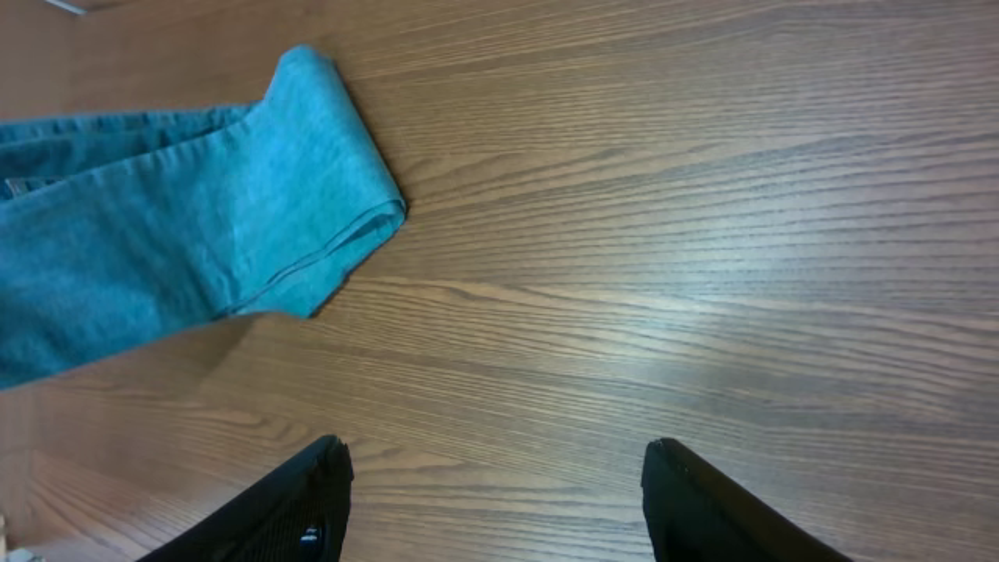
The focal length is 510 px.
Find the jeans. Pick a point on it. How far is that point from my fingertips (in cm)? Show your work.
Where the fingertips would meet: pixel (493, 464), depth ≈ 9.5 cm
Jeans: pixel (192, 217), depth ≈ 53.6 cm
Ahead = object depth - fingertip depth = 53.6 - 9.5 = 44.1 cm
Right of the fingertips ≈ -32.2 cm
Down from the fingertips ≈ -10.0 cm
Distance = sqrt(ahead^2 + right^2 + down^2) = sqrt(44.1^2 + (-32.2)^2 + (-10.0)^2) = 55.5 cm
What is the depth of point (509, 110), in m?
0.466
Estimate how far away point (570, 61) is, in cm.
44.5
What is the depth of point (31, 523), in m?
0.743
